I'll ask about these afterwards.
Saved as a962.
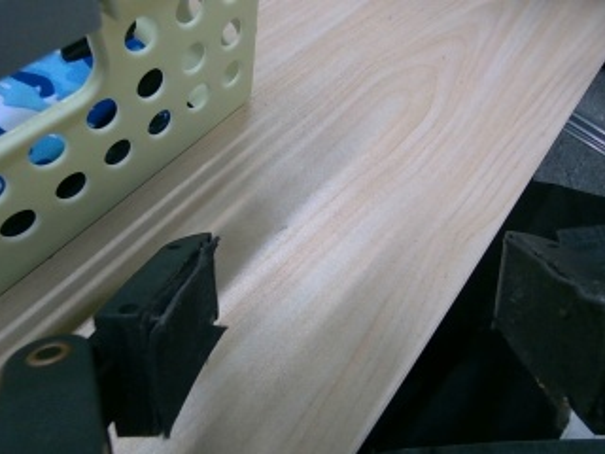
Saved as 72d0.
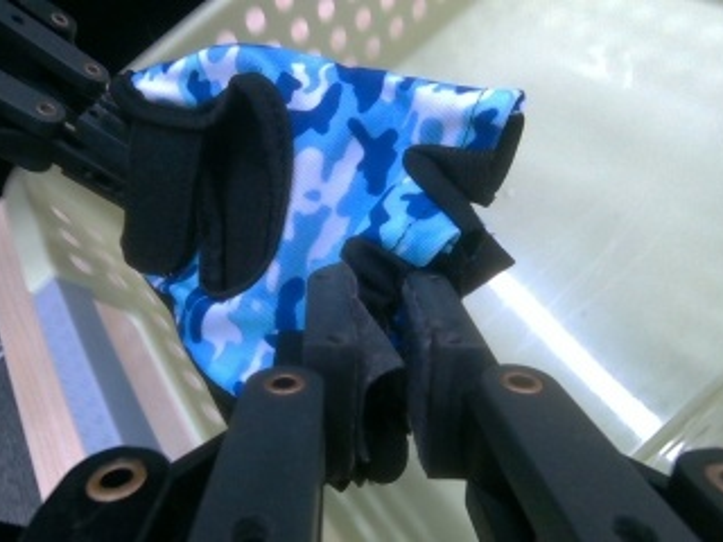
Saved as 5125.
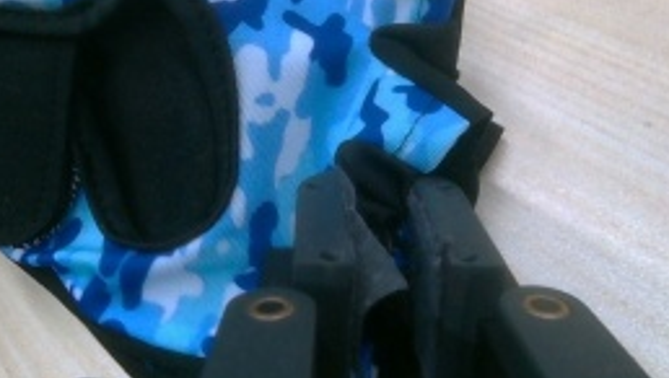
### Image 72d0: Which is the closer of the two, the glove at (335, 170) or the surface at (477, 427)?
The surface at (477, 427).

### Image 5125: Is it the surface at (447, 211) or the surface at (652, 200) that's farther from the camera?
The surface at (652, 200).

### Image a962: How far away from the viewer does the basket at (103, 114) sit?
10.4cm.

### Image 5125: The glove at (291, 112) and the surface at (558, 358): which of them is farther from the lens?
The glove at (291, 112).

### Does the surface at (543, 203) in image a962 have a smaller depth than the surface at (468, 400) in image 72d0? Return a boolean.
False

